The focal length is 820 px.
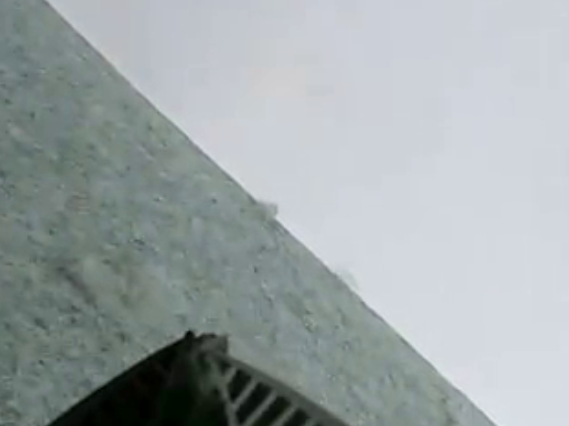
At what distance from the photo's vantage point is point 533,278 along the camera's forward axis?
1.504ft

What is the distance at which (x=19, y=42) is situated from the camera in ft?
1.321

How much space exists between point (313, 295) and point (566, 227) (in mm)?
138

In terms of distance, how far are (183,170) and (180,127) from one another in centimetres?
4.3

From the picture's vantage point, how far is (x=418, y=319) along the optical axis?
47.8cm

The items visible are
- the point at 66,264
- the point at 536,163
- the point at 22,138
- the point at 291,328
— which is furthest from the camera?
the point at 536,163

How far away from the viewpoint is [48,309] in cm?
29.1

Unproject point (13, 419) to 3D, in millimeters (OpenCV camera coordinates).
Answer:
(-83, 63, 247)

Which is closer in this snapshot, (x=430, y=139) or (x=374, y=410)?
(x=374, y=410)

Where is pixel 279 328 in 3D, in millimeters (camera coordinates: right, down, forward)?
(-3, 55, 393)

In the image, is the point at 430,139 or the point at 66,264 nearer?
the point at 66,264

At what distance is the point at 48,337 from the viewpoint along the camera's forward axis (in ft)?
0.924

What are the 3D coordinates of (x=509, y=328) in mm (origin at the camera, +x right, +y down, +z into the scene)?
(127, 65, 470)

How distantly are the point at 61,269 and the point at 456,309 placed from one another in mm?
247

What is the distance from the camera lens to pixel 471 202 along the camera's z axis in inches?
17.73

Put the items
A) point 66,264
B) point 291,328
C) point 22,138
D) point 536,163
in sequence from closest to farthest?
point 66,264 < point 22,138 < point 291,328 < point 536,163

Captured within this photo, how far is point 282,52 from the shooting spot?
0.441 m

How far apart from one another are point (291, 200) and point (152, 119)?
9.0 cm

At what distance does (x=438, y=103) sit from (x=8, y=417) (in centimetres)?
27.8

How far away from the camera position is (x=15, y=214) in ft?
1.026

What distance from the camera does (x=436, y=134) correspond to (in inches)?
17.38

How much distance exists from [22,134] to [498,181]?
244 mm

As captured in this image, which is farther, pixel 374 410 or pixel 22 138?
pixel 374 410
